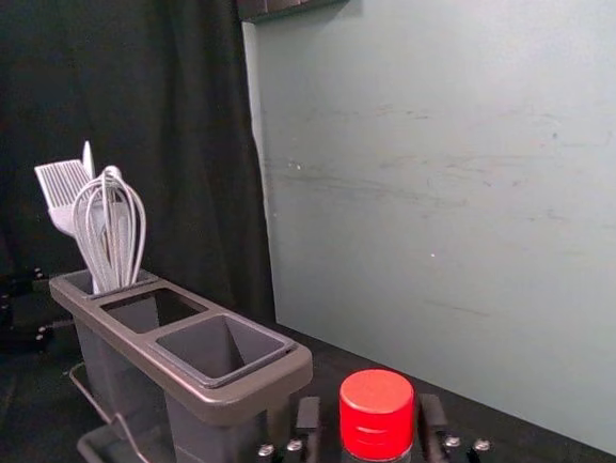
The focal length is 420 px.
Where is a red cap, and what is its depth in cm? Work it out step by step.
Position in the image: (376, 396)
Edge pixels: (376, 369), (376, 460)
Apparent span = 460 - 369 = 91 px
True span ≈ 3.1 cm
Depth = focal length * true span / apparent span = 420 * 3.1 / 91 = 14.3 cm
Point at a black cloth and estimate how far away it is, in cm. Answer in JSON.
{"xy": [139, 77], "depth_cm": 80.0}
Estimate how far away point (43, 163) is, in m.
0.75
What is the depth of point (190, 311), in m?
0.28
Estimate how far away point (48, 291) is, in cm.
44.4
